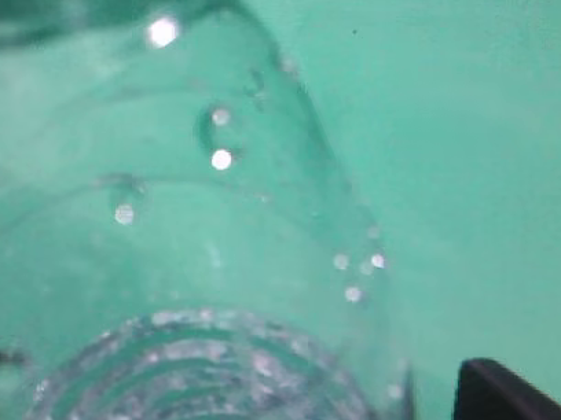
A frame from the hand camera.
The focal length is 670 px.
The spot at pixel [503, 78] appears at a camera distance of 33.6 cm.
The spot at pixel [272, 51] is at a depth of 39.2 cm.
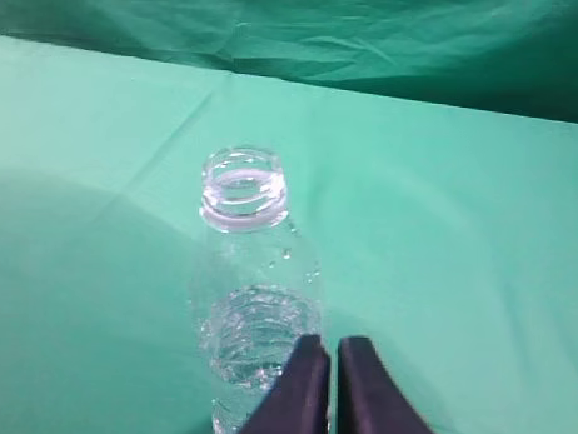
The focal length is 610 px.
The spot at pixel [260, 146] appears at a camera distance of 55.9 cm.
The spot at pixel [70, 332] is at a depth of 40.6 cm.
